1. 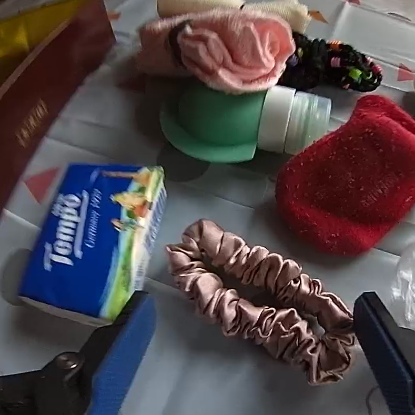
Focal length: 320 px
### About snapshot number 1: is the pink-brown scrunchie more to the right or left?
right

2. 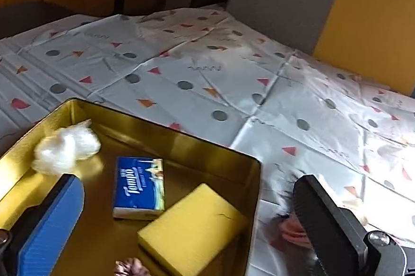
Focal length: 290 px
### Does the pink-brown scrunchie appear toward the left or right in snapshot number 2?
left

